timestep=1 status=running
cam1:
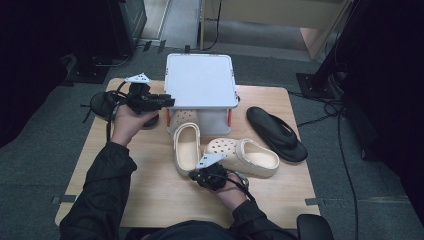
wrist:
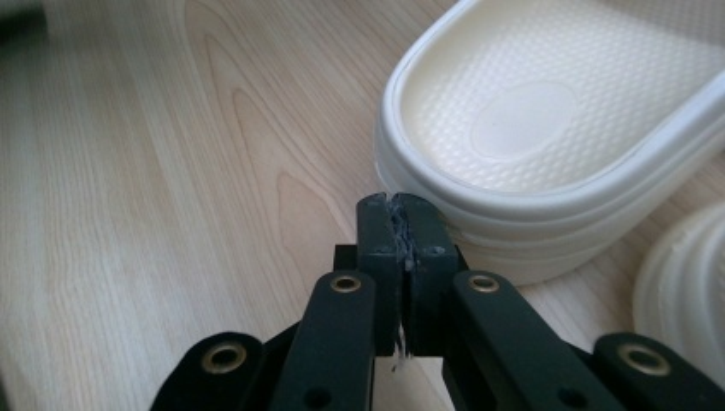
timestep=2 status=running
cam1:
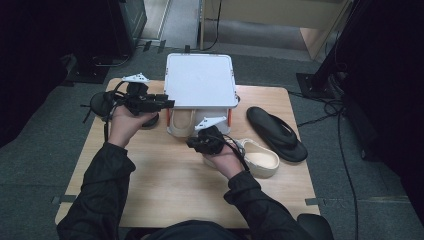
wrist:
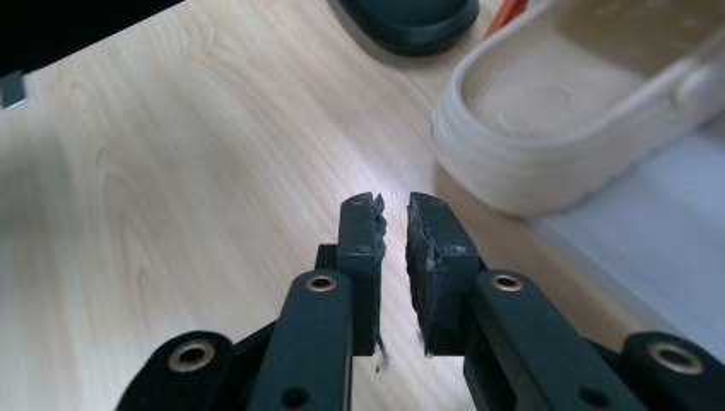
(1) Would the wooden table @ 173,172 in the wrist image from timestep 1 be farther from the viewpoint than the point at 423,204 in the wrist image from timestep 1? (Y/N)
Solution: Y
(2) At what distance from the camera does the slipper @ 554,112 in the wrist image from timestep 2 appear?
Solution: 18.1 centimeters or so.
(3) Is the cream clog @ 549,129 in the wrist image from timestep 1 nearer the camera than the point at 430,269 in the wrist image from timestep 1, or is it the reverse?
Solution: The nearer one is the point at 430,269 in the wrist image from timestep 1.
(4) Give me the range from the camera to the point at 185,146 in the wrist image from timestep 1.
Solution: Roughly 17.4 centimeters from the viewpoint.
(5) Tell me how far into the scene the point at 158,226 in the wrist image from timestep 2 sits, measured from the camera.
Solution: Its depth is about 23.2 centimeters.
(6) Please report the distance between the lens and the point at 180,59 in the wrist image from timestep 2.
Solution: Depth: 31.8 centimeters.
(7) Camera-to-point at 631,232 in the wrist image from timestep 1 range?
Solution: About 13.3 centimeters from the camera.
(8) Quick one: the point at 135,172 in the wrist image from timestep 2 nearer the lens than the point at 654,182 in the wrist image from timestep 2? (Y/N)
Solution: N
